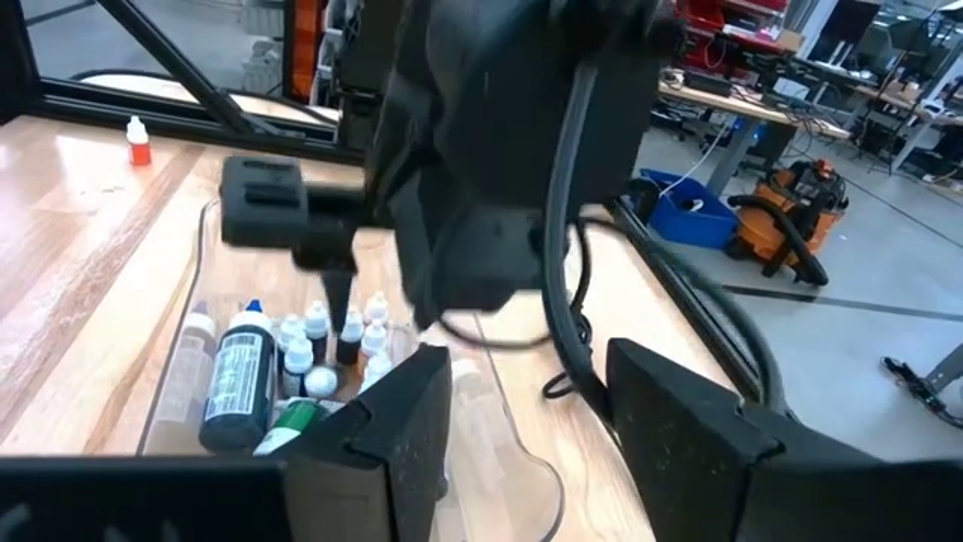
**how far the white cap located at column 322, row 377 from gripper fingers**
The straight-line distance between the gripper tips and the white cap located at column 322, row 377 is 0.235m.

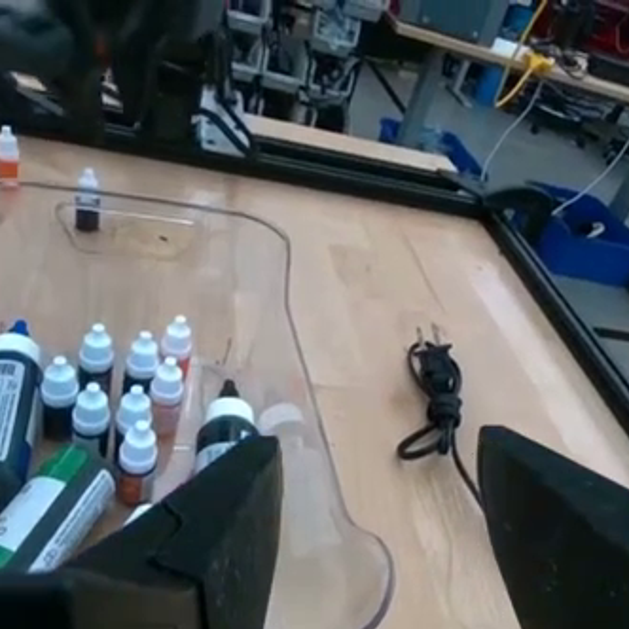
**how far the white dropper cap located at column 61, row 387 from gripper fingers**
The straight-line distance between the gripper tips and the white dropper cap located at column 61, row 387 is 0.243m.

